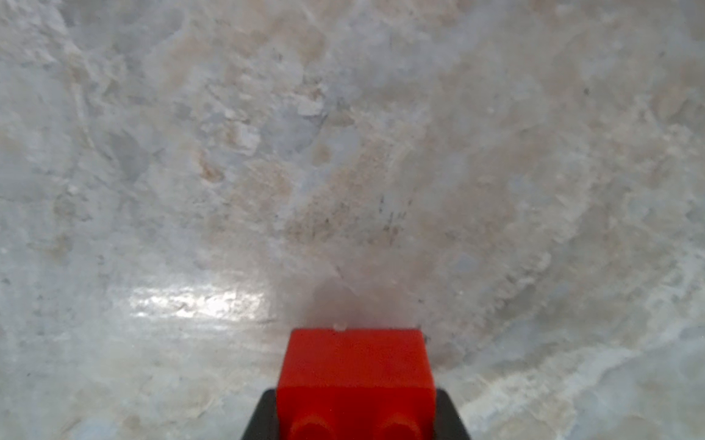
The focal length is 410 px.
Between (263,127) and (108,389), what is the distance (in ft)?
0.265

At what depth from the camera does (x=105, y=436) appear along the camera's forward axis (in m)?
0.124

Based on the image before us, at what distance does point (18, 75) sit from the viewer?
0.093 metres

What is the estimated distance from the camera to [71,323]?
11.3cm

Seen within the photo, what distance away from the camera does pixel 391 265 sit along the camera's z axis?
0.105 m

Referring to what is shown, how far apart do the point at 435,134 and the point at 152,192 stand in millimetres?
68

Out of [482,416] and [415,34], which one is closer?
[415,34]

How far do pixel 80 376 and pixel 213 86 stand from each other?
0.272 feet

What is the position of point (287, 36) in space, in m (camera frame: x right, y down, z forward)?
(-0.014, -0.038, 0.088)

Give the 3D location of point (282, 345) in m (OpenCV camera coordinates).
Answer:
(-0.018, 0.030, 0.113)

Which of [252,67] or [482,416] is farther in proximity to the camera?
[482,416]

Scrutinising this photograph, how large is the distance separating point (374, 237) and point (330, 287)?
0.017m

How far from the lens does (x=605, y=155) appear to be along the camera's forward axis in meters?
0.094

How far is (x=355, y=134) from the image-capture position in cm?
9.5

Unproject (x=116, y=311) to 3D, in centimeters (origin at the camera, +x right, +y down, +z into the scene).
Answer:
(-6.0, 2.1, 11.1)

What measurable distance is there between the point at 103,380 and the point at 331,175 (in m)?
0.082

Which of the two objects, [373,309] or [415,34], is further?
[373,309]

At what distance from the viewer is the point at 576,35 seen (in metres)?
0.086

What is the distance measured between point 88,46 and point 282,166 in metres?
0.049

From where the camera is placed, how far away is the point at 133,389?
0.119 meters

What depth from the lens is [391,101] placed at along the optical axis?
92 millimetres
